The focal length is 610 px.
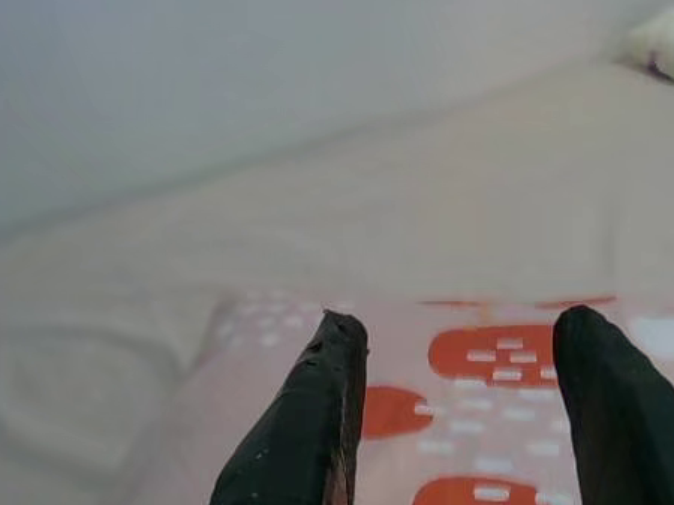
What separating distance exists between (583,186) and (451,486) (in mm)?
590

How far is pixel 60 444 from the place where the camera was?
1.848 ft

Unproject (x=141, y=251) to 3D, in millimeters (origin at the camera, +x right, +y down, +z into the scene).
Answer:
(-241, -1, 787)

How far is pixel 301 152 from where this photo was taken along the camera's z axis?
88.9 cm

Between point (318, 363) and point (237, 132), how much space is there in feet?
2.672

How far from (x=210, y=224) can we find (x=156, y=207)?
0.293 feet

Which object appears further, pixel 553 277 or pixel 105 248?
pixel 105 248

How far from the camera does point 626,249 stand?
2.209ft

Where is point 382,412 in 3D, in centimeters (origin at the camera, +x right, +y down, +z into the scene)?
(2.5, 8.8, 33.2)

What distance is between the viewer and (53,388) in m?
0.618

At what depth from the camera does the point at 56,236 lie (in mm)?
833

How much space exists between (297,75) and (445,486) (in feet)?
2.232

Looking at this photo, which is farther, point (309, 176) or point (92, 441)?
point (309, 176)

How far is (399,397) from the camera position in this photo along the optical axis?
33.8cm

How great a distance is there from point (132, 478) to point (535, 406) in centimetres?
22.5

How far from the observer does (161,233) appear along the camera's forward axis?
80.7cm

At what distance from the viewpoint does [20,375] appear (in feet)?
2.098

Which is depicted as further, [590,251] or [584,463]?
[590,251]

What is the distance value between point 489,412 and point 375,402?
0.063 meters

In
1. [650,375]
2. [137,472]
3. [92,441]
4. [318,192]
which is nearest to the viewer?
[650,375]

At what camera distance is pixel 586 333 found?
93 mm

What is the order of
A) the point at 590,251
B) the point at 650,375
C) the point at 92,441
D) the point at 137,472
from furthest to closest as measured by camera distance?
the point at 590,251 > the point at 92,441 > the point at 137,472 > the point at 650,375

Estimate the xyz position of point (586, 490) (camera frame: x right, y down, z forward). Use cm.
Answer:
(3.5, 3.3, 8.1)
